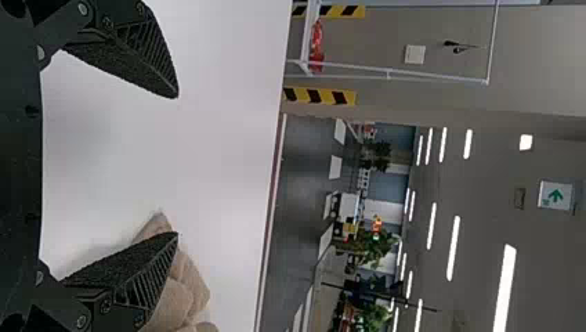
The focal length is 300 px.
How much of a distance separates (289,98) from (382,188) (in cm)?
1307.8

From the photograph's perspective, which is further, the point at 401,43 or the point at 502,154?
the point at 502,154

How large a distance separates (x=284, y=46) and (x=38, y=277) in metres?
0.587

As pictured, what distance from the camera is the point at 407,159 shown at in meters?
14.229

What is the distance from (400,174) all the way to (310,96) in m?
13.099

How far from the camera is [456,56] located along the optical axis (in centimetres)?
197.6

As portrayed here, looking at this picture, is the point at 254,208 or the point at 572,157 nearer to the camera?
the point at 254,208

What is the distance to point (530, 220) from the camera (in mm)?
3262

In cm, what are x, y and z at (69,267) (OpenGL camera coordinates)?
(-17.3, -8.0, -22.9)

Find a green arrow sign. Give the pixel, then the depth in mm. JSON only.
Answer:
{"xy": [556, 195], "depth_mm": 2577}

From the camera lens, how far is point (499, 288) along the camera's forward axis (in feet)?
11.887

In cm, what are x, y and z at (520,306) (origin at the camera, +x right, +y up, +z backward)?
(246.3, -153.6, -321.2)

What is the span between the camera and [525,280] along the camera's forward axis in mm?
3170

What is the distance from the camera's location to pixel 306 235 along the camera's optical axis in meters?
5.213

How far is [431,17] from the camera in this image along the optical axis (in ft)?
6.661

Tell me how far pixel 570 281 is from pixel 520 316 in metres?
0.919

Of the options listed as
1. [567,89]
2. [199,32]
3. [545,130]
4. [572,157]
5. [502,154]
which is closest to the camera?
[199,32]

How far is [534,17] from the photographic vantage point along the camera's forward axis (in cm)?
186.5
